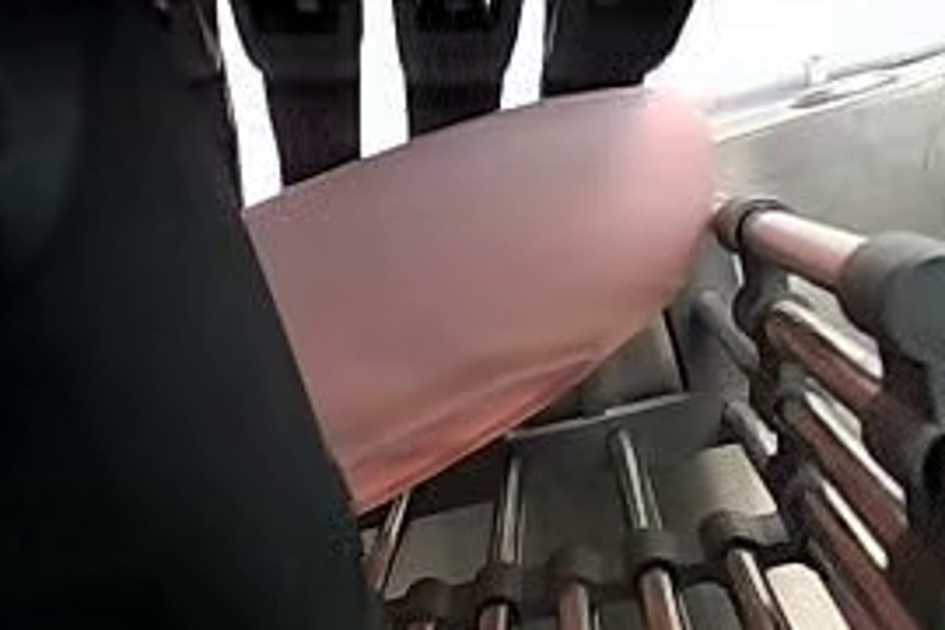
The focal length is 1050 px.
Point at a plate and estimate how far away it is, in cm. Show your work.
Location: (491, 281)
Endpoints: (459, 127), (560, 395)
Size in the image = √((560 − 459)² + (395 − 127)²) = 286 px
Physical size ≈ 3.5 cm
Depth = focal length × physical size / size in the image = 1050 × 3.5 / 286 = 12.8 cm
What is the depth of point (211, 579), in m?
0.063
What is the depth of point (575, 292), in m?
0.123
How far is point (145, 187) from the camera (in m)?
0.058
